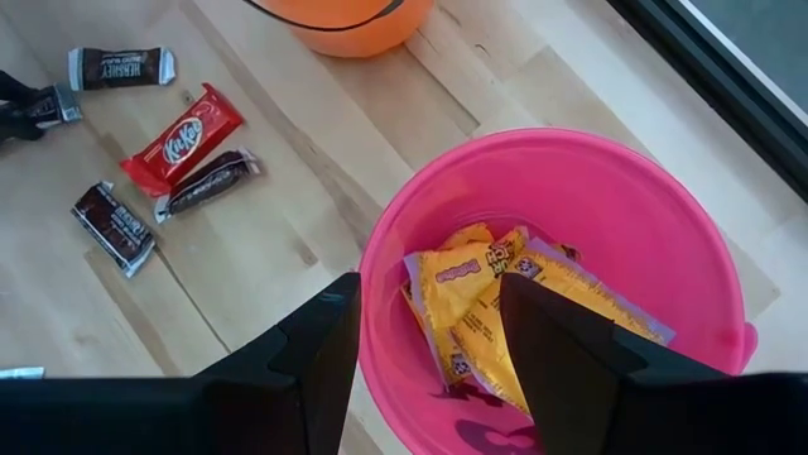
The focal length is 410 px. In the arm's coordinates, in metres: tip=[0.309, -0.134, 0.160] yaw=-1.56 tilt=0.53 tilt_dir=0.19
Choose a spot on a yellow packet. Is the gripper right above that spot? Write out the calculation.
Yellow packet: pixel (456, 272)
Spot straight below the gripper: (443, 293)
Offset right in the picture ~ 0.006 m
Offset up in the picture ~ 0.011 m
Picture right, in the arm's axes = (cos(yaw), sin(yaw)) = (cos(-1.56), sin(-1.56)) = (0.011, -1.000)
Picture up, in the arm's axes = (-sin(yaw), cos(yaw)) = (1.000, 0.011)
Move = offset right * picture right + offset up * picture up = 0.006 * (0.011, -1.000) + 0.011 * (1.000, 0.011) = (0.011, -0.006) m
Target = tip + move = (0.309, -0.134) + (0.011, -0.006) = (0.320, -0.140) m
Length of the move = sqrt(0.011**2 + (-0.006)**2) = 0.013 m
Lined up (within 0.02 m)? 0.013 < 0.02, so yes
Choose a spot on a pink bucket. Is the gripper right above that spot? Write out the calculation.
Pink bucket: pixel (557, 181)
Spot straight below the gripper: (443, 293)
Offset right in the picture ~ 0.054 m
Offset up in the picture ~ 0.052 m
Picture right, in the arm's axes = (cos(yaw), sin(yaw)) = (cos(-1.56), sin(-1.56)) = (0.011, -1.000)
Picture up, in the arm's axes = (-sin(yaw), cos(yaw)) = (1.000, 0.011)
Move = offset right * picture right + offset up * picture up = 0.054 * (0.011, -1.000) + 0.052 * (1.000, 0.011) = (0.053, -0.053) m
Target = tip + move = (0.309, -0.134) + (0.053, -0.053) = (0.362, -0.187) m
Length of the move = sqrt(0.053**2 + (-0.053)**2) = 0.075 m
Lined up (within 0.02 m)? 0.075 >= 0.02, so no
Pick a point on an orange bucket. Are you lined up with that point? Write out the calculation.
Orange bucket: pixel (344, 27)
Spot straight below the gripper: (443, 293)
Offset right in the picture ~ -0.049 m
Offset up in the picture ~ 0.132 m
Picture right, in the arm's axes = (cos(yaw), sin(yaw)) = (cos(-1.56), sin(-1.56)) = (0.011, -1.000)
Picture up, in the arm's axes = (-sin(yaw), cos(yaw)) = (1.000, 0.011)
Move = offset right * picture right + offset up * picture up = -0.049 * (0.011, -1.000) + 0.132 * (1.000, 0.011) = (0.131, 0.050) m
Target = tip + move = (0.309, -0.134) + (0.131, 0.050) = (0.440, -0.084) m
Length of the move = sqrt(0.131**2 + 0.050**2) = 0.140 m
Lined up (within 0.02 m)? 0.140 >= 0.02, so no
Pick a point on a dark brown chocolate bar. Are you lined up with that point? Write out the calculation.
Dark brown chocolate bar: pixel (119, 231)
Spot straight below the gripper: (443, 293)
Offset right in the picture ~ -0.224 m
Offset up in the picture ~ 0.040 m
Picture right, in the arm's axes = (cos(yaw), sin(yaw)) = (cos(-1.56), sin(-1.56)) = (0.011, -1.000)
Picture up, in the arm's axes = (-sin(yaw), cos(yaw)) = (1.000, 0.011)
Move = offset right * picture right + offset up * picture up = -0.224 * (0.011, -1.000) + 0.040 * (1.000, 0.011) = (0.038, 0.224) m
Target = tip + move = (0.309, -0.134) + (0.038, 0.224) = (0.347, 0.090) m
Length of the move = sqrt(0.038**2 + 0.224**2) = 0.227 m
Lined up (within 0.02 m)? 0.227 >= 0.02, so no
